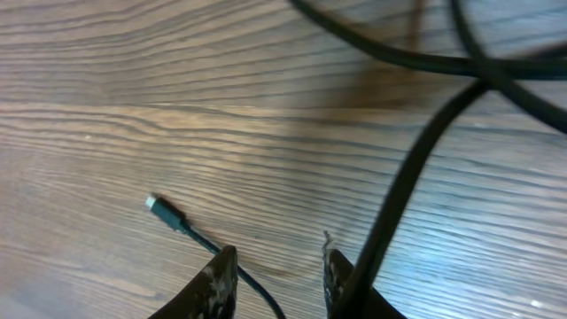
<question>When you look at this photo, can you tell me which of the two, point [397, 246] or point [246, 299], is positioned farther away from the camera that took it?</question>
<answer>point [246, 299]</answer>
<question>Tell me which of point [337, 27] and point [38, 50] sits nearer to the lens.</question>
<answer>point [337, 27]</answer>
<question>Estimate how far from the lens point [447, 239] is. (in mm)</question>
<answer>131 millimetres</answer>
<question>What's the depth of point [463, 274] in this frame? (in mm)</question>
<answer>134 millimetres</answer>
